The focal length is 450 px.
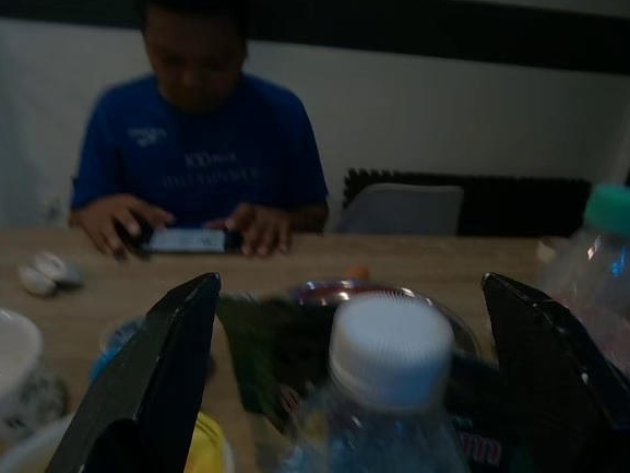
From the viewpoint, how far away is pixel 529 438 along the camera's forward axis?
82mm

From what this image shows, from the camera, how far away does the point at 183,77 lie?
711 millimetres

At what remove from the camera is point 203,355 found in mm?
93

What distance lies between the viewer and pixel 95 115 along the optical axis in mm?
787

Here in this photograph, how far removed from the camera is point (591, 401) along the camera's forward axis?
0.216ft

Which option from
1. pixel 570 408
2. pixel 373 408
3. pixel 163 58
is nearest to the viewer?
pixel 570 408

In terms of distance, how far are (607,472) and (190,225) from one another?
2.651 ft

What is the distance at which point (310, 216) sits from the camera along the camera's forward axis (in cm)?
90.8

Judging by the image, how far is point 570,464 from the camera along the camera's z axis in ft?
0.223

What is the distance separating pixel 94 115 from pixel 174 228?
9.62 inches

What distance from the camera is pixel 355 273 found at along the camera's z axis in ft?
2.238

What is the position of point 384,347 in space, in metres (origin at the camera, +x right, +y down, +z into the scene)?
(0.016, 0.026, 0.102)

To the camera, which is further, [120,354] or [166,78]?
[166,78]

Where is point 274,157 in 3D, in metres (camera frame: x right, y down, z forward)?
(-0.075, -0.148, 0.845)

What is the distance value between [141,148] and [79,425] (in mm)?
794

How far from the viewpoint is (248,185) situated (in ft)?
2.749

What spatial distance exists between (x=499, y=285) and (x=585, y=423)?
3.9 cm

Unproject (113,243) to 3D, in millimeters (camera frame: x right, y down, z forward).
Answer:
(-299, 10, 665)

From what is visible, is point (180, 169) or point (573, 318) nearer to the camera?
point (573, 318)

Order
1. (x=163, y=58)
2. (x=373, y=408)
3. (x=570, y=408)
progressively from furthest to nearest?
(x=163, y=58)
(x=373, y=408)
(x=570, y=408)

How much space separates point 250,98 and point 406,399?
786 millimetres

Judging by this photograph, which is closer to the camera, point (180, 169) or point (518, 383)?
point (518, 383)

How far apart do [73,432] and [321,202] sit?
0.850 metres
